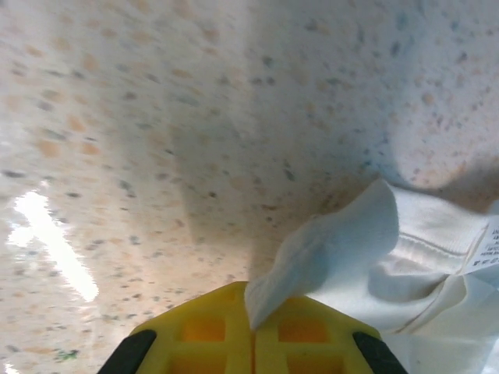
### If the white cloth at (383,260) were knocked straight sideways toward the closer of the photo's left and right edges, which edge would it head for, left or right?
right

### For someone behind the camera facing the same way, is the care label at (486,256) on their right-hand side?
yes

